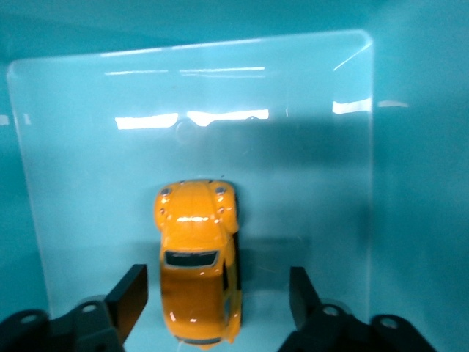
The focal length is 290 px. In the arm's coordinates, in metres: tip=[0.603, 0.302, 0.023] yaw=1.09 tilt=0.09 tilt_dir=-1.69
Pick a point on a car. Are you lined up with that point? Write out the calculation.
Car: at (196, 212)
Where the gripper would land: (219, 286)
Offset right in the image ~ -0.013 m
Offset up in the image ~ 0.044 m
Image right, in the arm's axes = (cos(yaw), sin(yaw)) = (cos(1.09), sin(1.09)) = (0.462, 0.887)
Image up, in the arm's axes = (-sin(yaw), cos(yaw)) = (-0.887, 0.462)
Move = offset right * image right + offset up * image up = -0.013 * (0.462, 0.887) + 0.044 * (-0.887, 0.462) = (-0.045, 0.009) m
Goal = tip + move = (0.603, 0.302) + (-0.045, 0.009) = (0.558, 0.311) m
Distance to move = sqrt((-0.045)**2 + 0.009**2) = 0.046 m
Lined up (within 0.02 m)? 0.046 >= 0.02, so no
